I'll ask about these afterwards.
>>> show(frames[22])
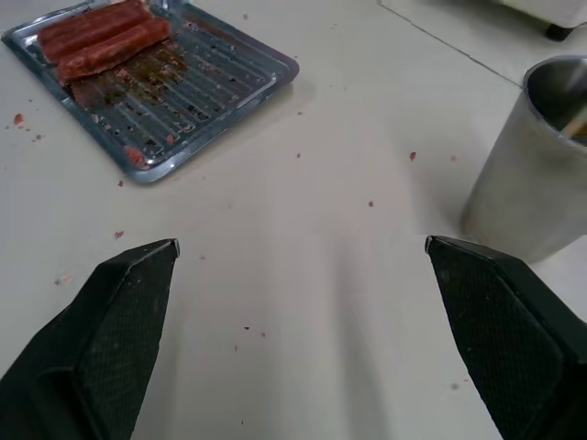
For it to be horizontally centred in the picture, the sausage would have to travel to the right.
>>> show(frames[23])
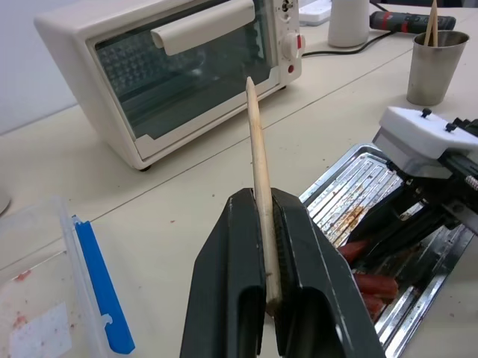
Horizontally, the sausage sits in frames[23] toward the right.
